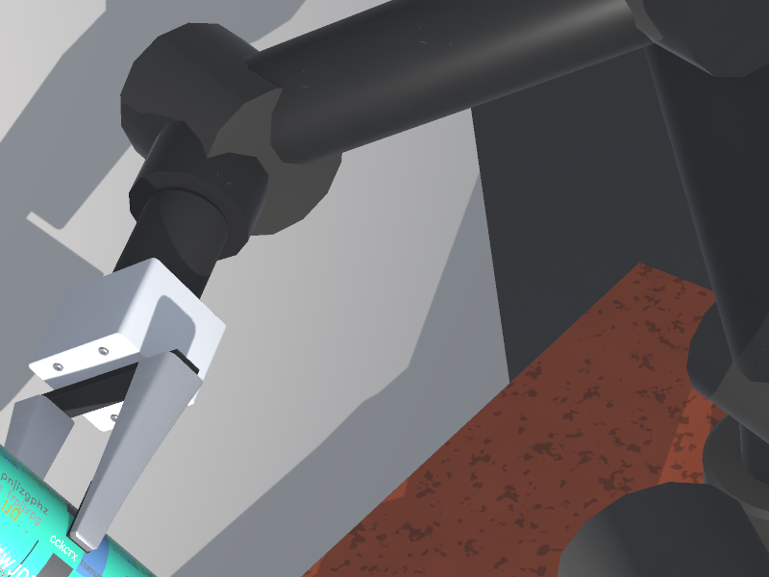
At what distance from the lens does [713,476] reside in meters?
1.186

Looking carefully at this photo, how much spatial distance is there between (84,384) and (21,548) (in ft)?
0.407

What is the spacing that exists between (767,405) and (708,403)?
17.6 centimetres

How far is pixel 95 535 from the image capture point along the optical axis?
0.847 metres

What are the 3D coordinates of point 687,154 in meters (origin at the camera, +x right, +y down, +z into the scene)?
(0.159, -0.070, 0.990)

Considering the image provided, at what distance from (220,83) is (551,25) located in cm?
18.5

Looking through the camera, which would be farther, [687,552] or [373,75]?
[373,75]

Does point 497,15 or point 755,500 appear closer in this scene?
point 497,15

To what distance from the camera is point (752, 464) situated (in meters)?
1.175

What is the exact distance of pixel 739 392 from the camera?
1130mm

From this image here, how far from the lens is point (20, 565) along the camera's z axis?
82.8cm

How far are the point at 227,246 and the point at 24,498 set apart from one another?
228 millimetres

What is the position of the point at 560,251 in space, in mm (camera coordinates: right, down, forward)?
(245, -51, 2623)

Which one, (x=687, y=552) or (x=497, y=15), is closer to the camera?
(x=687, y=552)

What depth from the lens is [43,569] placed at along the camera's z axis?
0.834 metres

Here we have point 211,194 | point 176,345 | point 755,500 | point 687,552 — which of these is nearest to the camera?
point 687,552

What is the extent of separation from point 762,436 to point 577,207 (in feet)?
5.173

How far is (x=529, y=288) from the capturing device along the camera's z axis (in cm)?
257.1

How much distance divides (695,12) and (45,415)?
1.222 feet

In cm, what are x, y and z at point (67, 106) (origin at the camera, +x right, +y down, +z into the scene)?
(-19.3, -11.1, 115.1)

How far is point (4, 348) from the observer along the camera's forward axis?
3.867 feet

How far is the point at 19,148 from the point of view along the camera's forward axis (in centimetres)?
113.3

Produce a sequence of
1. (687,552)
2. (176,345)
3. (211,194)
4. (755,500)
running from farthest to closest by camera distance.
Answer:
1. (755,500)
2. (211,194)
3. (176,345)
4. (687,552)
